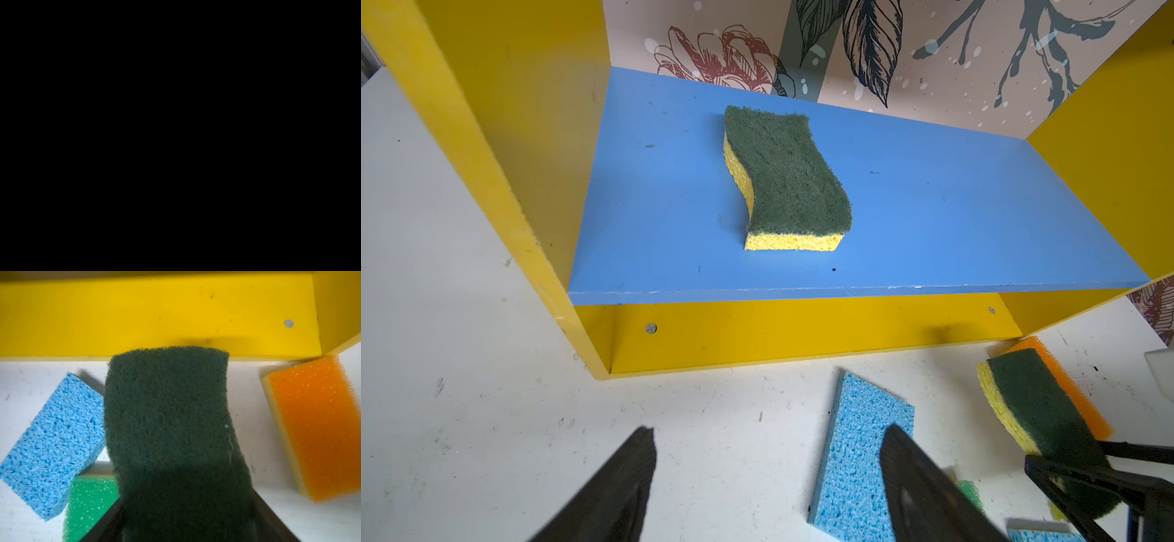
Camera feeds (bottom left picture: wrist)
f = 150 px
1. Compute the depth of the point at (183, 487) in camera coordinates.
7.1 centimetres
2. Please report the distance between the lens and the dark-green sponge at pixel (171, 416).
7.6 centimetres
3. distance camera the shelf at pixel (138, 313)
17.9 centimetres
